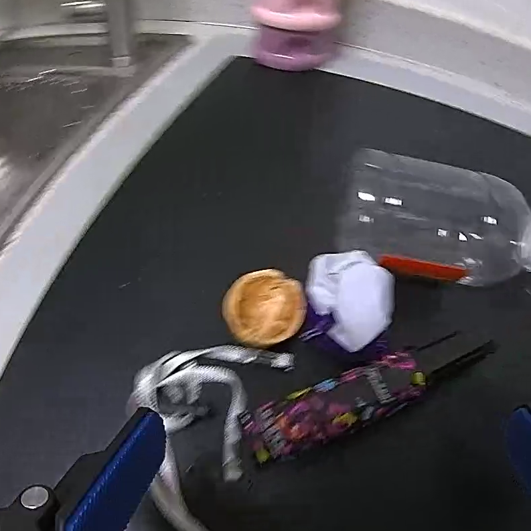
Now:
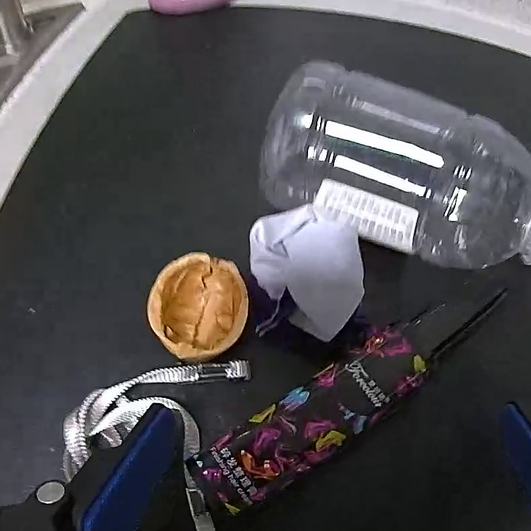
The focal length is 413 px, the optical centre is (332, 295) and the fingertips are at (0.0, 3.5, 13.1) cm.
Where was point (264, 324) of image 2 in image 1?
[310, 331]
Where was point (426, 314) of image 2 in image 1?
[435, 345]
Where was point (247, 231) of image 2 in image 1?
[309, 261]
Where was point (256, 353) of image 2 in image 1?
[300, 351]
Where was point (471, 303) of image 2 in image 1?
[470, 347]
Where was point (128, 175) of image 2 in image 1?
[221, 199]
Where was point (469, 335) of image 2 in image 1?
[464, 367]
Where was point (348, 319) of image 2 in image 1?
[372, 339]
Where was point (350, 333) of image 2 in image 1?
[371, 349]
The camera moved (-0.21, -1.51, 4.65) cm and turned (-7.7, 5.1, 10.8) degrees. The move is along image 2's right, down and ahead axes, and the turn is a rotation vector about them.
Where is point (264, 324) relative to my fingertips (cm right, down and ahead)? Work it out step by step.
Match in image 1: (310, 331)
Lens distortion: small
Without the rotation = (310, 331) rotated by (7.7, -5.1, -10.8) degrees = (275, 283)
Disparity in y = 283 - 324 = -41 px
Pixels from centre = 283 - 295 = -12 px
Depth = (focal length · move down - pixels from centre · move ahead) / disparity = (413 · (-1.51) - (-12) · 4.65) / (-41) = (-623.63 - (-55.8)) / (-41) = -567.83 / (-41) = 13.8 cm
Right of the camera = (x - centre x) · depth / focal length = (264 - 332) · 13.8 / 413 = -2.3 cm
Down from the camera = (y - centre y) · depth / focal length = (324 - 295) · 13.8 / 413 = 1.0 cm
Offset = (right, down, depth) - fingertips = (-2.3, 1.0, 13.8) - (0.0, 3.5, 13.1) = (-2.3, -2.5, 0.7) cm
Is that point where the fingertips would close? no
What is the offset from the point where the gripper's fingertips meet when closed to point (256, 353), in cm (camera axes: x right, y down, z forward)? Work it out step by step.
Match in image 1: (300, 351)
Lens distortion: small
Without the rotation = (300, 351) rotated by (7.7, -5.1, -10.8) degrees = (269, 304)
Disparity in y = 304 - 353 = -49 px
Pixels from centre = 304 - 295 = 9 px
Depth = (focal length · move down - pixels from centre · move ahead) / disparity = (413 · (-1.51) - 9 · 4.65) / (-49) = (-623.63 - 41.85) / (-49) = -665.48 / (-49) = 13.6 cm
Right of the camera = (x - centre x) · depth / focal length = (256 - 332) · 13.6 / 413 = -2.5 cm
Down from the camera = (y - centre y) · depth / focal length = (353 - 295) · 13.6 / 413 = 1.9 cm
Offset = (right, down, depth) - fingertips = (-2.5, 1.9, 13.6) - (0.0, 3.5, 13.1) = (-2.5, -1.6, 0.5) cm
Is that point where the fingertips would close? maybe
